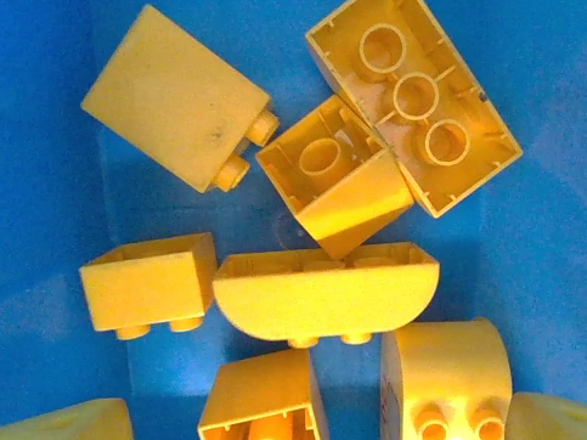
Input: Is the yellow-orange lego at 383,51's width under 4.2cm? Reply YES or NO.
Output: YES
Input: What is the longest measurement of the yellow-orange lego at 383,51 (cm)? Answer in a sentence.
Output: I make the yellow-orange lego at 383,51 about 6.3cm.
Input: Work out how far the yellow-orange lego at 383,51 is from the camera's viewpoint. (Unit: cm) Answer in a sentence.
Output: The yellow-orange lego at 383,51 sits about 13.5cm away.
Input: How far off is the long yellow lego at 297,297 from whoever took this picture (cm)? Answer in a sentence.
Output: The long yellow lego at 297,297 sits about 13.1cm away.
